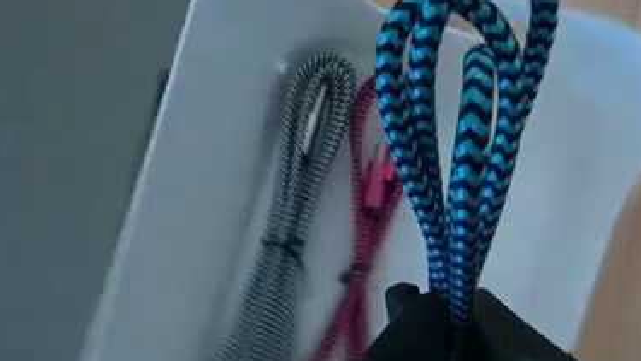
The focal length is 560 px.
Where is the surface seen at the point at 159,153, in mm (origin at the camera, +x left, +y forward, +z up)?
(44, 166, 7)

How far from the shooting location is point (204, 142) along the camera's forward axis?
0.605 ft

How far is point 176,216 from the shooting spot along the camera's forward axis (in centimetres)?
18.2

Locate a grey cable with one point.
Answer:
[276, 236]

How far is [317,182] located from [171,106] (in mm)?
71

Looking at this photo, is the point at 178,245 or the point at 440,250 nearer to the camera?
the point at 440,250

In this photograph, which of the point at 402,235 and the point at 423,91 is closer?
the point at 423,91

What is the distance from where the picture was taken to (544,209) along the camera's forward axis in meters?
0.208

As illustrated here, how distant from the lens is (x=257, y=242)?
22.5 cm

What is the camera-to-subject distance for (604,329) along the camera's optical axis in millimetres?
199

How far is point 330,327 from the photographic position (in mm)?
216

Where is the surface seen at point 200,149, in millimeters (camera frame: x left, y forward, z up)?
(37, 184, 9)

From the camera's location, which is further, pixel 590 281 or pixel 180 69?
pixel 590 281

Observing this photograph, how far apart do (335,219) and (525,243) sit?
76 millimetres

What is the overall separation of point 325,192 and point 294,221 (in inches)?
0.66

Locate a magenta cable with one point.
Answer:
(359,248)

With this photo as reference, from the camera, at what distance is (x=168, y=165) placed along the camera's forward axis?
172mm

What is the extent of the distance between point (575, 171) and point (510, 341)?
0.151 m

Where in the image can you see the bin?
(607, 100)

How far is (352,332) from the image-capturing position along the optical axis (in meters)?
0.214
